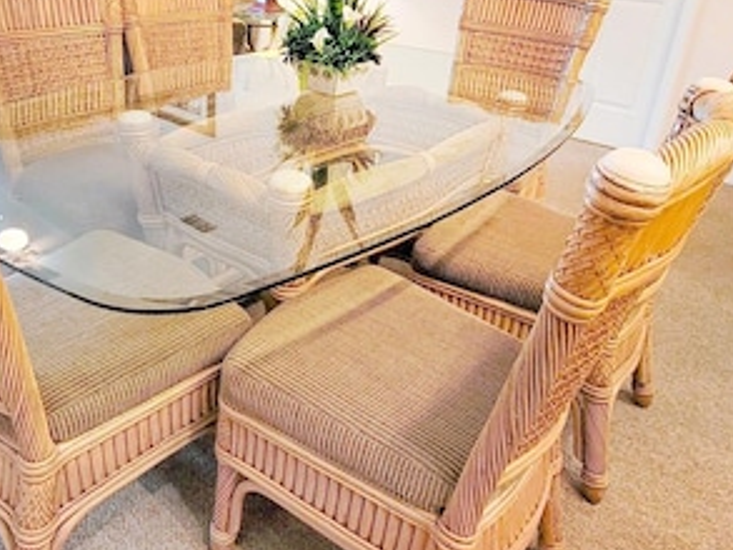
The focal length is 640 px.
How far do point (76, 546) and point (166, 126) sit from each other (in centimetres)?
109

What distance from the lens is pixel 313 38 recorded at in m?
1.84

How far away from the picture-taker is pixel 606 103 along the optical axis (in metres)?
3.69

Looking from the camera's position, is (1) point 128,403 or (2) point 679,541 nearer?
(1) point 128,403

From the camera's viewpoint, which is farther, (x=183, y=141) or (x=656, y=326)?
(x=656, y=326)

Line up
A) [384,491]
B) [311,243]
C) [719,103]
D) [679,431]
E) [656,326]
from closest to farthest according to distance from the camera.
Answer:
[719,103]
[384,491]
[311,243]
[679,431]
[656,326]

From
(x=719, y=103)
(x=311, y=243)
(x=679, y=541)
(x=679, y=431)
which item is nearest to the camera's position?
(x=719, y=103)

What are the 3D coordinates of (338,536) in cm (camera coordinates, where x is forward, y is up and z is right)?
(111, -42, -6)

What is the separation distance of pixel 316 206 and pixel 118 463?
2.12 feet

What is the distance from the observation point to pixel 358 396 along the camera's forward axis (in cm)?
106

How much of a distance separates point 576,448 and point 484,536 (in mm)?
776

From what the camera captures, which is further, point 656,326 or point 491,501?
point 656,326

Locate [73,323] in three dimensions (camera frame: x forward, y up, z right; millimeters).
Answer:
(1110, -85, -537)

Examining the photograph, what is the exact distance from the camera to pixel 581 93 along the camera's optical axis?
83.0 inches

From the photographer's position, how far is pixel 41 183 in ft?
4.67

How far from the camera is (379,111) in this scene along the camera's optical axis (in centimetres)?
201

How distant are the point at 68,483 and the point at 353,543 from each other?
0.47m

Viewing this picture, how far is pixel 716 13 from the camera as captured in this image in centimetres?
321

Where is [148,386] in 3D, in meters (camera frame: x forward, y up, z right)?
(1.08, -0.19, -0.38)

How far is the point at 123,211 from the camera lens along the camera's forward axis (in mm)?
1386

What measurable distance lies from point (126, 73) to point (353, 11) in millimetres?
933

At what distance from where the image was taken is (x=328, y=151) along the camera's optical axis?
1.68 meters

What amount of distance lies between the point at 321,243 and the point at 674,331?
4.88 feet
